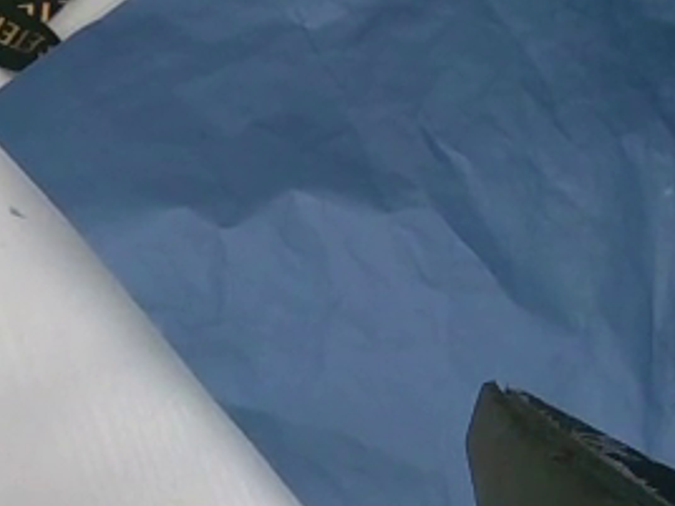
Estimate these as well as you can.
(1) At what distance from the camera does the point at (263, 484) appear, in metres? Just the number.
Solution: 0.369
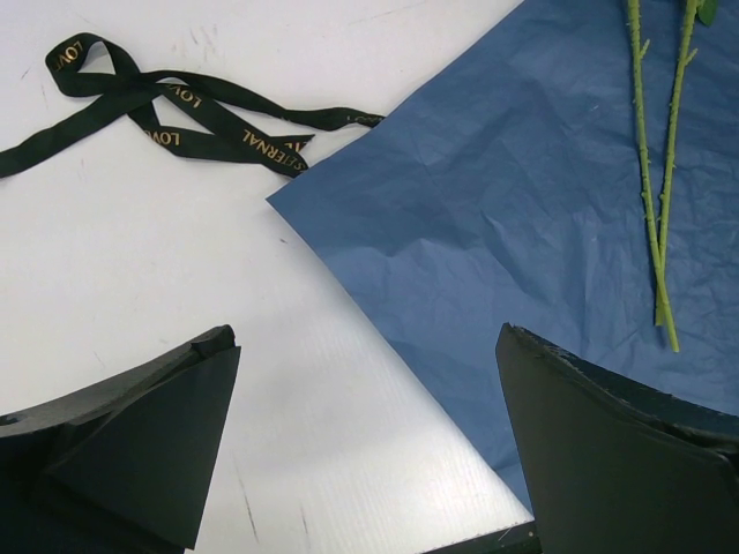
(2) At what distance from the camera does the point at (177, 367) appear, in metres? Just the number.
Solution: 0.104
